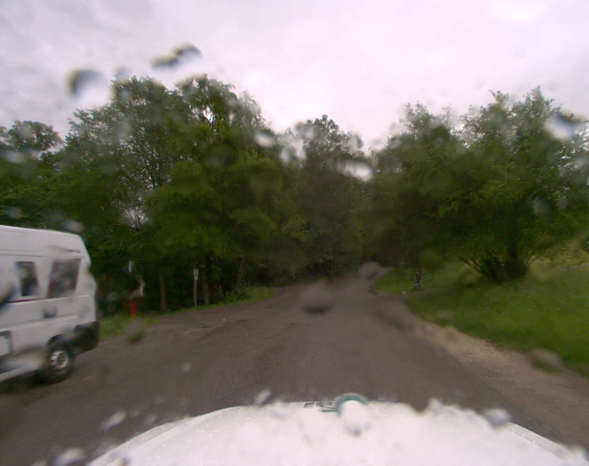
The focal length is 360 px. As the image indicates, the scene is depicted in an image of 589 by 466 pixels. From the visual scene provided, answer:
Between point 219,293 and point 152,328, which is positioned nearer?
point 152,328

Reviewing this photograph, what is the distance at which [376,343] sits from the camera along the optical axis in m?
6.90

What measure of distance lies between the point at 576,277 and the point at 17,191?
95.6 ft

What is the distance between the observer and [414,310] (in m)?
12.4

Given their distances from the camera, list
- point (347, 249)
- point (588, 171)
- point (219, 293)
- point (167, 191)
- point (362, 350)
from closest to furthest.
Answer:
point (362, 350) < point (588, 171) < point (167, 191) < point (219, 293) < point (347, 249)

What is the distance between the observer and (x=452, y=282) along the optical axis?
17.6 metres

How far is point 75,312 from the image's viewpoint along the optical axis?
6428 millimetres

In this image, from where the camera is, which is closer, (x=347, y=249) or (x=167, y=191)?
(x=167, y=191)

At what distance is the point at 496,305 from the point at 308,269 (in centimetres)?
2887

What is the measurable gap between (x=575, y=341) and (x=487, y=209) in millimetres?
6110

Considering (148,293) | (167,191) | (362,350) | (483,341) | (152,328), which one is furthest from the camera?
(148,293)

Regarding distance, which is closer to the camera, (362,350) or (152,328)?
(362,350)

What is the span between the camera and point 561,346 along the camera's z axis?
6.33 m

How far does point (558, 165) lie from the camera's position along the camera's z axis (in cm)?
1025

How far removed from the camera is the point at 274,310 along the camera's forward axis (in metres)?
13.5

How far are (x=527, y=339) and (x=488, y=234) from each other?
360 centimetres

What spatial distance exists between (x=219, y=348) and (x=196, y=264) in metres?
14.3

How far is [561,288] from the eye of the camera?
8.50 m

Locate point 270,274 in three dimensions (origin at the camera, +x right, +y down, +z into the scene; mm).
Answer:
(-2283, 4253, 36845)

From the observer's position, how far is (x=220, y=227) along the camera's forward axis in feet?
70.2

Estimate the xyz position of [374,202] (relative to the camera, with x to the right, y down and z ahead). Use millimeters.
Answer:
(3394, -1234, 15098)

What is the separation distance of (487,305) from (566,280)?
2.53m

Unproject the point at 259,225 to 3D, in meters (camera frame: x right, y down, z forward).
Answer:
(-1.81, -0.35, 20.19)
